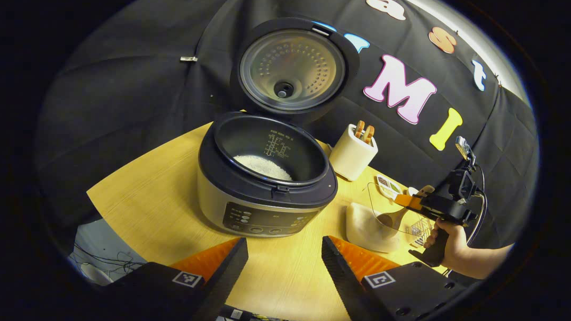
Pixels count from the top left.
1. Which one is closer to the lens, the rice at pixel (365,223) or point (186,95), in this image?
rice at pixel (365,223)
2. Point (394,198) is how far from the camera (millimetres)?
563
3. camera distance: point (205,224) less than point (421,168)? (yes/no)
yes
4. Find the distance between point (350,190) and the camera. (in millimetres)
524
